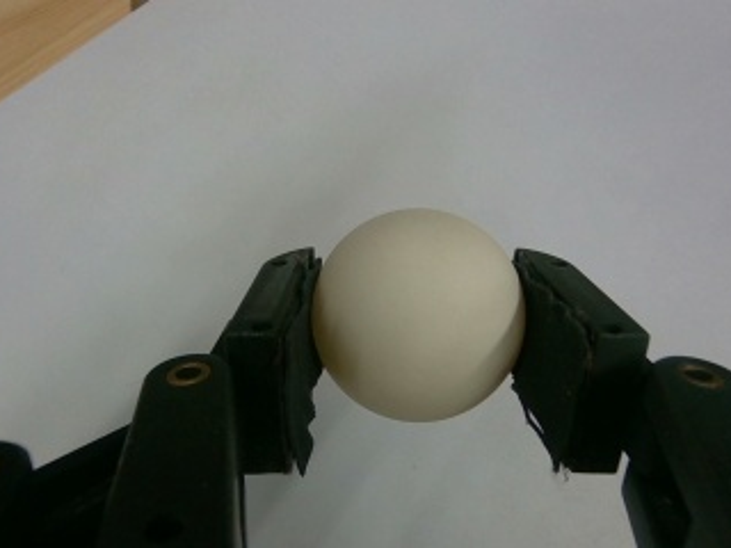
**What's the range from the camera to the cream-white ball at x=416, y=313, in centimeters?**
6.8 centimeters

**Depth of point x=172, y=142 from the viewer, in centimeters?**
21.7 centimeters

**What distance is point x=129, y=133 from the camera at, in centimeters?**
21.8 centimeters

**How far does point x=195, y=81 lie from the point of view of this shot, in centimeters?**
23.2 centimeters

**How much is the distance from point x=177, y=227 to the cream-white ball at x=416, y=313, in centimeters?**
15.9 centimeters

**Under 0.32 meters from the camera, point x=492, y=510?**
yes

